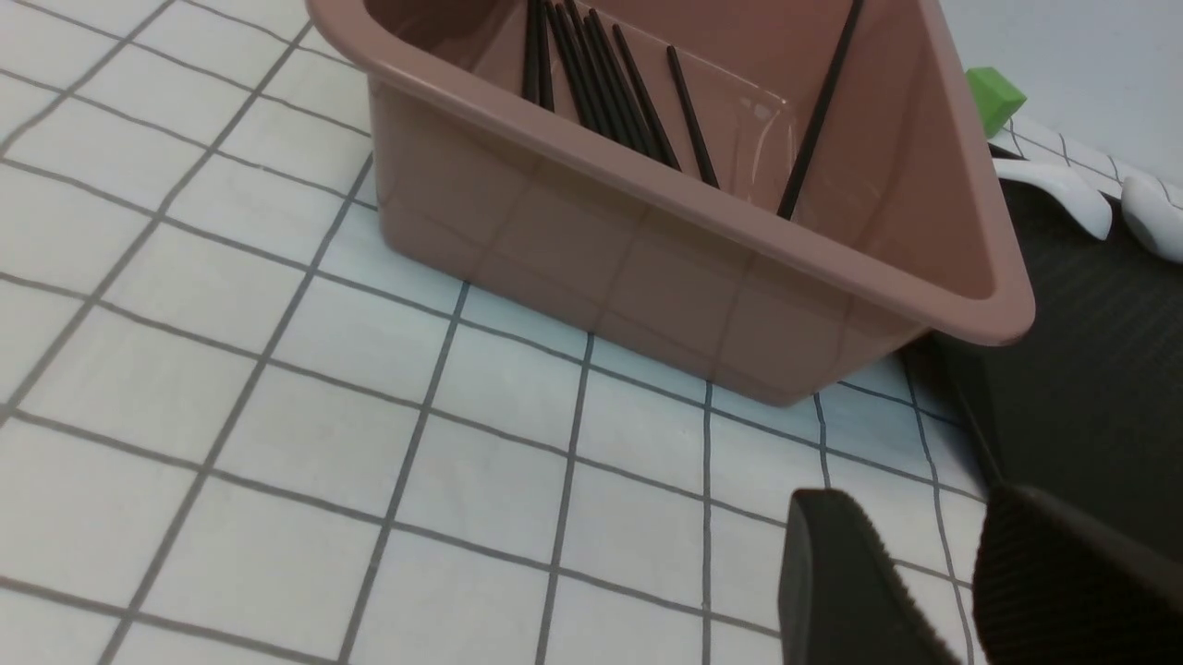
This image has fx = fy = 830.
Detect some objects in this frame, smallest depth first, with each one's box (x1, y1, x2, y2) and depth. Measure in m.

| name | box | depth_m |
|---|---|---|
| pink plastic bin | [308, 0, 1034, 403] | 0.312 |
| black stick | [521, 0, 541, 103] | 0.376 |
| black tray | [934, 183, 1183, 562] | 0.380 |
| black stick | [556, 0, 618, 140] | 0.392 |
| black stick | [666, 45, 719, 187] | 0.394 |
| black stick | [584, 8, 653, 157] | 0.399 |
| black stick | [777, 0, 863, 219] | 0.416 |
| black stick | [544, 2, 599, 133] | 0.416 |
| white plastic spoon | [994, 159, 1113, 240] | 0.503 |
| green block | [966, 67, 1027, 138] | 0.538 |

